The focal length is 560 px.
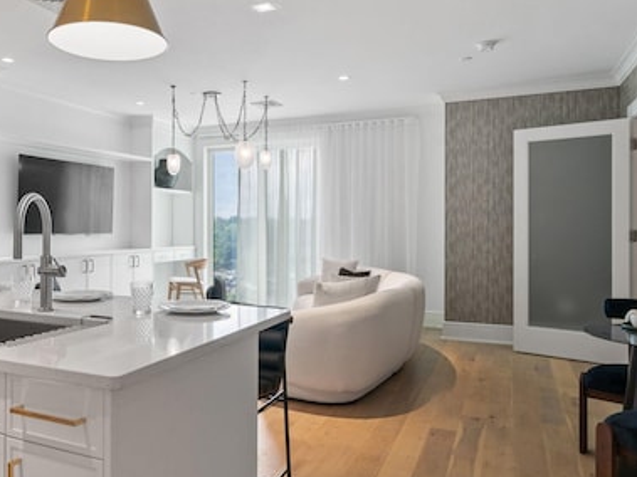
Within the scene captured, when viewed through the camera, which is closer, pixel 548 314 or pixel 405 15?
pixel 405 15

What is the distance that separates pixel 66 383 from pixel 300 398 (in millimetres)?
2878

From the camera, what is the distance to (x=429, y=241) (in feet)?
22.3

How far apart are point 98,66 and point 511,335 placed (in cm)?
478

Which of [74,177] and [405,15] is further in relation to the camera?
[74,177]

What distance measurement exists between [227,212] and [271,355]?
5.22m

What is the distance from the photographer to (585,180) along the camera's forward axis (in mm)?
5411

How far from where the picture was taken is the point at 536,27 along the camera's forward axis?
4093 millimetres

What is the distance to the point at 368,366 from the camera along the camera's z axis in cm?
391

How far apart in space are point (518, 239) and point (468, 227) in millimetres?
652

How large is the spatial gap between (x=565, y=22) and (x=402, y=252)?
10.8 ft

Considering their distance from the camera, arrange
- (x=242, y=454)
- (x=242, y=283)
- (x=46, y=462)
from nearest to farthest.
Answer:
(x=46, y=462) → (x=242, y=454) → (x=242, y=283)

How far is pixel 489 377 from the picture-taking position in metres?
4.75

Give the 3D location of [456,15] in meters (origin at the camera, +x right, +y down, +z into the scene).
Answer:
(0.87, -1.45, 3.75)

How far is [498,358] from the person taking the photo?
5.39 meters

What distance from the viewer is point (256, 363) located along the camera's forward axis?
6.50ft

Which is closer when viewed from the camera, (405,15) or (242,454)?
(242,454)

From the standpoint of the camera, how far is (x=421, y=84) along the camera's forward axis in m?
5.68

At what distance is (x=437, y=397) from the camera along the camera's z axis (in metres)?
4.18

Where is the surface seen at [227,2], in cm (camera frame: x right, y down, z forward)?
(-55, -143, 332)

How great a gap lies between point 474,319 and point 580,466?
10.1 feet

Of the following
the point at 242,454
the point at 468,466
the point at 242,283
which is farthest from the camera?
the point at 242,283

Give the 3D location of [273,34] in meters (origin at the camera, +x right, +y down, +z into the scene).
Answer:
(-0.33, -1.45, 3.93)
